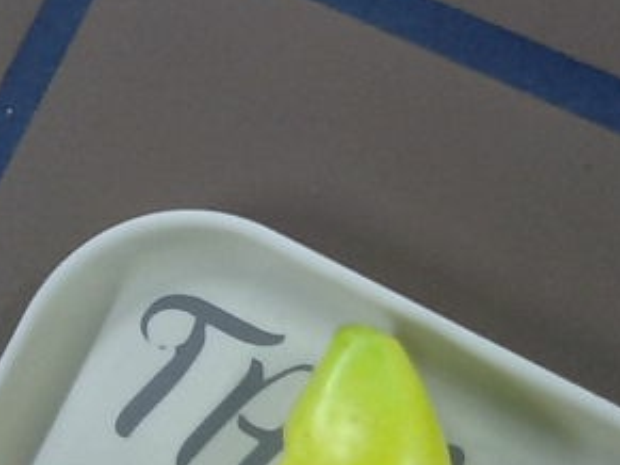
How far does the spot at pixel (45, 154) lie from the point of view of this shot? about 8.0 inches
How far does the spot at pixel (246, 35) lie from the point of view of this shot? about 7.8 inches
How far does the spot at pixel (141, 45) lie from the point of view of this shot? about 8.0 inches
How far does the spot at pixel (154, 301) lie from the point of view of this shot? about 7.6 inches
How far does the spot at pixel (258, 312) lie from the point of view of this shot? about 7.5 inches
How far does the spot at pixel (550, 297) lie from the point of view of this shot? about 7.3 inches
